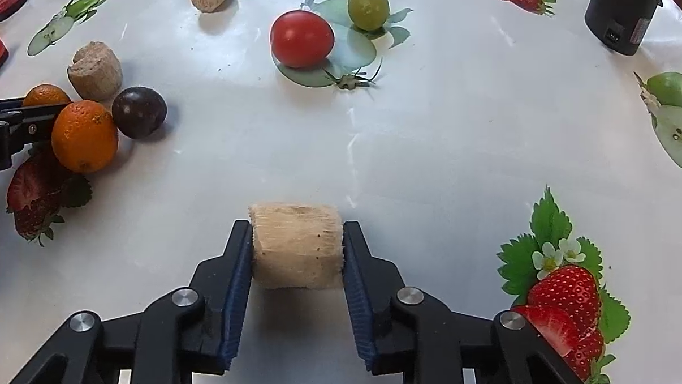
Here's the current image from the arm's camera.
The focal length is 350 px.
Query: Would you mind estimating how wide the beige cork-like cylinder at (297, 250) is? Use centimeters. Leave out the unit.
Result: 2.8
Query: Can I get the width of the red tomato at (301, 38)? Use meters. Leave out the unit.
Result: 0.034
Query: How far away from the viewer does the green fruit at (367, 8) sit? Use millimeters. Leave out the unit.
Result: 189
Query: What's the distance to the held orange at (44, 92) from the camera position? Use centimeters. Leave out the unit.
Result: 15.9
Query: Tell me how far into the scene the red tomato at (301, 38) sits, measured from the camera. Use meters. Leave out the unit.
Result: 0.171
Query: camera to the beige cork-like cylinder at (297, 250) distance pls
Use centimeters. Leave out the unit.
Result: 10.4
